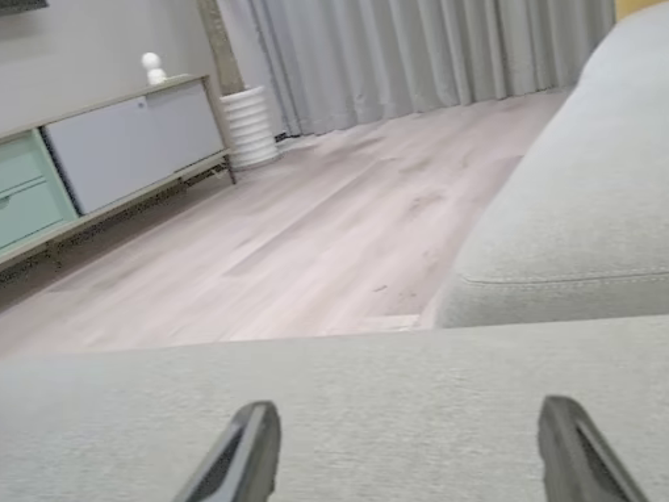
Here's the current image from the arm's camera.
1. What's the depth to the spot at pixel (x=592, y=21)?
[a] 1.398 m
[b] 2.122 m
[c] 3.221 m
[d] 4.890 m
[c]
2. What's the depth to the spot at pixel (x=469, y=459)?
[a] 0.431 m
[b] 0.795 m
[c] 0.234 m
[c]
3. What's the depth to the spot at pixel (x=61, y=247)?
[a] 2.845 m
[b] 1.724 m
[a]
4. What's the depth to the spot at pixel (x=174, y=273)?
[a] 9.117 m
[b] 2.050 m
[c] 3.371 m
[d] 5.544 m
[b]
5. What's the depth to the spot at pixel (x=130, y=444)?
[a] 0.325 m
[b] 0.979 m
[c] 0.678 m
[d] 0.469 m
[a]
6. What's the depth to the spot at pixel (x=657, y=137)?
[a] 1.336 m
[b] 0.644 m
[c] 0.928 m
[b]
